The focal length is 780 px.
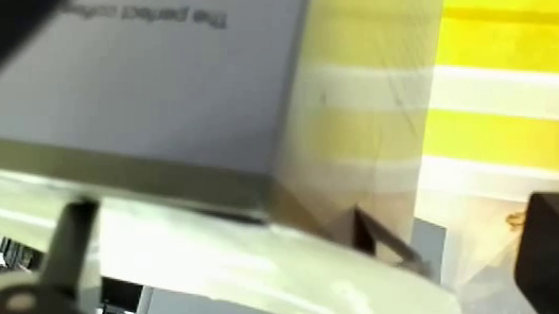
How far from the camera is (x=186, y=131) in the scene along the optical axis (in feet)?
0.392

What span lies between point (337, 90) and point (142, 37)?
37 mm

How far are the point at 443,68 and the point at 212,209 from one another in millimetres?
197

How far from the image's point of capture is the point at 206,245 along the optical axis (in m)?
0.143

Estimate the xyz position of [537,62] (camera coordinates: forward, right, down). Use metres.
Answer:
(0.291, 0.090, -0.034)

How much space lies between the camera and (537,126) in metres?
0.310

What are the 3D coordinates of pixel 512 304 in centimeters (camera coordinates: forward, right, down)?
(55.6, 15.5, 10.0)

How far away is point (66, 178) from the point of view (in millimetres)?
123

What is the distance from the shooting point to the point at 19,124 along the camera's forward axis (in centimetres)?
12.8

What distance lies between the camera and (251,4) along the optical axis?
0.122 meters

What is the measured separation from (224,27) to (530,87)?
0.199 metres

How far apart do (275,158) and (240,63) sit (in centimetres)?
1.6

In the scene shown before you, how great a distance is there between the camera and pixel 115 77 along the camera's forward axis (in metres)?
0.125

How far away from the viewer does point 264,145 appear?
0.379 ft

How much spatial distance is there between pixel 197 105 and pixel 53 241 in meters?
0.036

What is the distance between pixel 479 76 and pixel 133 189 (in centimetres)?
20.3

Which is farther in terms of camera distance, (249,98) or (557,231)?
(557,231)

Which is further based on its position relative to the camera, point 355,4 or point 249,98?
point 355,4

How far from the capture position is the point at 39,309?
10.9cm

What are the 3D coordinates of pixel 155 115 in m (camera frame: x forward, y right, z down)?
(0.122, -0.020, -0.007)
